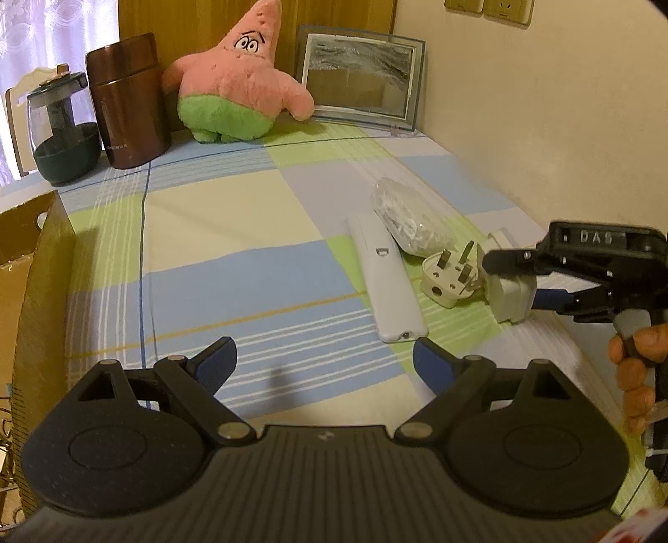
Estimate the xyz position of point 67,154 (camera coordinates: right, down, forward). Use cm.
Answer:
(-37.3, -16.2, 31.5)

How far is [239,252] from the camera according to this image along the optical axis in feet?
0.89

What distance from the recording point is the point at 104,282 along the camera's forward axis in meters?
0.23

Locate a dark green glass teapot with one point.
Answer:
(62,129)

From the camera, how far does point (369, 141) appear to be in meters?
0.46

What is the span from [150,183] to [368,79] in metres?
0.38

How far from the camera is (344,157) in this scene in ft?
1.35

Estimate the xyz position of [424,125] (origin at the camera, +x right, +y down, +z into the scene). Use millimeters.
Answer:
(182, -256, 510)

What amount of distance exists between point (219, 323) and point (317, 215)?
15.2 centimetres

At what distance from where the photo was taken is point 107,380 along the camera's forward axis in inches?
2.98

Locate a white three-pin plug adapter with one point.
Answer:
(449, 275)

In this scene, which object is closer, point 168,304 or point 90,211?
point 168,304

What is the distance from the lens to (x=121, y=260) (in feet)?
0.83

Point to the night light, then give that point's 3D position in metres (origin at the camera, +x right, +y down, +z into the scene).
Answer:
(512, 292), at (0.136, 0.019, 0.197)

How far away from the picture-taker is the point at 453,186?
38.4cm

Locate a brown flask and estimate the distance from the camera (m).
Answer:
(125, 100), 0.316 m

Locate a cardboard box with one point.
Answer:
[25,259]

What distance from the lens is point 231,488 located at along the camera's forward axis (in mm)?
43

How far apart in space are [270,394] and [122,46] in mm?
444

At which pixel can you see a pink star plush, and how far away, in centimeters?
(237, 84), 35.0 centimeters

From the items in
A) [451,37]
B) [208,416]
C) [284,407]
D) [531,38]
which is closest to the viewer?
[208,416]

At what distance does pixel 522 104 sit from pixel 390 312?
344mm
